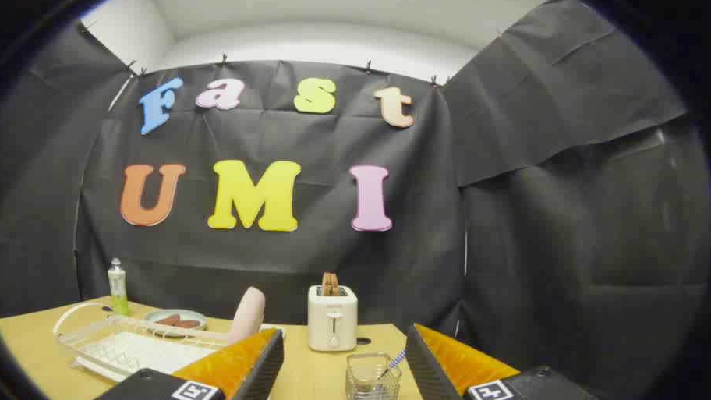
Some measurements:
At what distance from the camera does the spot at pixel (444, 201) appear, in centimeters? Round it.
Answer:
104 centimeters
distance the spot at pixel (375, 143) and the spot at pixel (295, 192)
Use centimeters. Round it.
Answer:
43 centimeters
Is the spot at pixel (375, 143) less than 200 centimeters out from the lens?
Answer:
yes
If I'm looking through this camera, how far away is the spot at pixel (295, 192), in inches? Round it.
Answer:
36 inches
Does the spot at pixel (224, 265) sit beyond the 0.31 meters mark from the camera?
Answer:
yes
